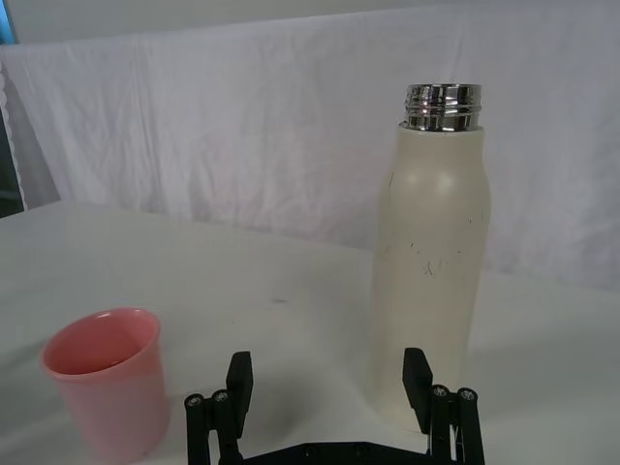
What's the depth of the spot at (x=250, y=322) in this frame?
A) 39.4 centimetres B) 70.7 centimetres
A)
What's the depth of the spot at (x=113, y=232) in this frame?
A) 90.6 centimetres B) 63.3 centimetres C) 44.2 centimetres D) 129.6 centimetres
B)
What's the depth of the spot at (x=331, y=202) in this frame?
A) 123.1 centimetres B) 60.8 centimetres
B)
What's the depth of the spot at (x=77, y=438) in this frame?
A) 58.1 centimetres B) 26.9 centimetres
B)
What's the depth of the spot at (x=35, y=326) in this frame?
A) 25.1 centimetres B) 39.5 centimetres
B)
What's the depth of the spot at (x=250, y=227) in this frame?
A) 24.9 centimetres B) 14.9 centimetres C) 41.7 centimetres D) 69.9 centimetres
D)
